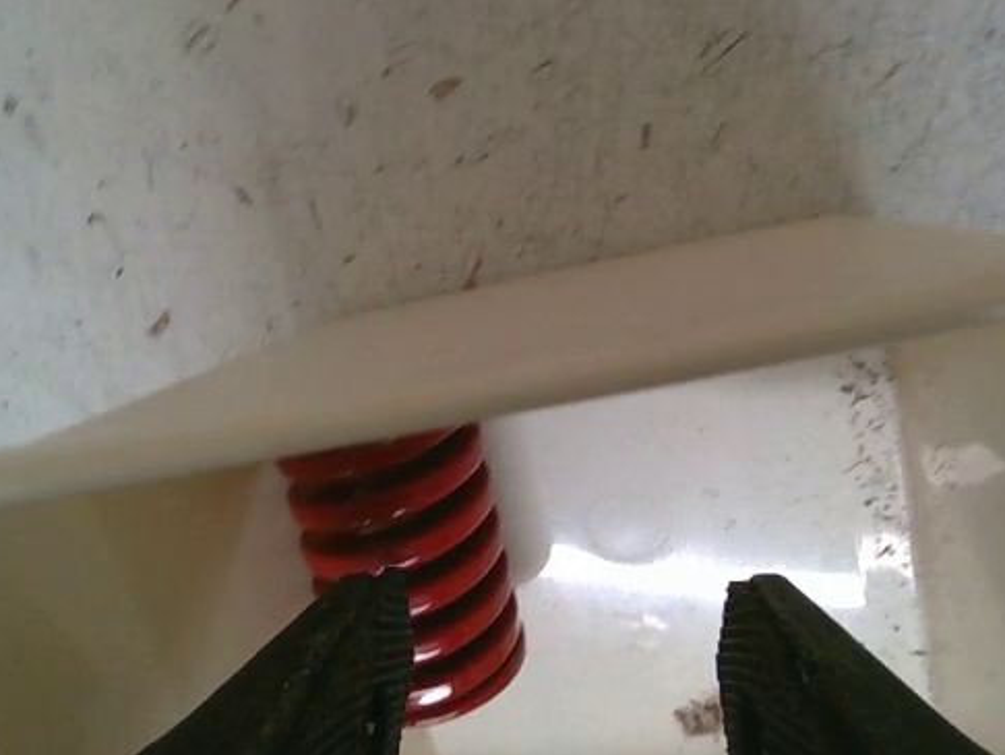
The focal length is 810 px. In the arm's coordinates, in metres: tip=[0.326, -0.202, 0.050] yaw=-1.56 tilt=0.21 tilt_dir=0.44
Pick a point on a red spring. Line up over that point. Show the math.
Red spring: pixel (404, 503)
Spot straight below the gripper: (596, 478)
Offset right in the image ≈ -0.024 m
Offset up in the image ≈ 0.008 m (measured parallel to the ground, though from here the point appears below the landing spot)
Image right, in the arm's axes = (cos(yaw), sin(yaw)) = (cos(-1.56), sin(-1.56)) = (0.011, -1.000)
Image up, in the arm's axes = (-sin(yaw), cos(yaw)) = (1.000, 0.011)
Move = offset right × image right + offset up × image up = -0.024 × (0.011, -1.000) + 0.008 × (1.000, 0.011) = (0.008, 0.024) m
Target = tip + move = (0.326, -0.202) + (0.008, 0.024) = (0.334, -0.178) m
Length of the move = √(0.008² + 0.024²) = 0.025 m
Already lined up (within 0.02 m)? 0.025 ≥ 0.02, so no
